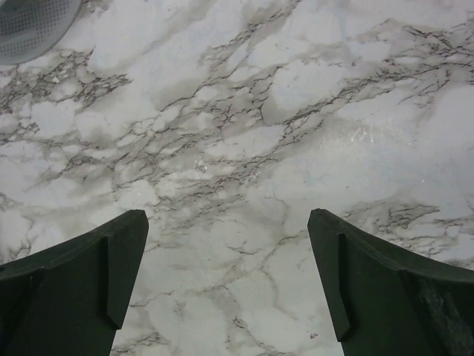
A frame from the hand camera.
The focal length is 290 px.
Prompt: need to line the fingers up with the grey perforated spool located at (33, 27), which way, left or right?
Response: left

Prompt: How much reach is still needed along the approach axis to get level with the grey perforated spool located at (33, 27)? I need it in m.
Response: approximately 0.255 metres

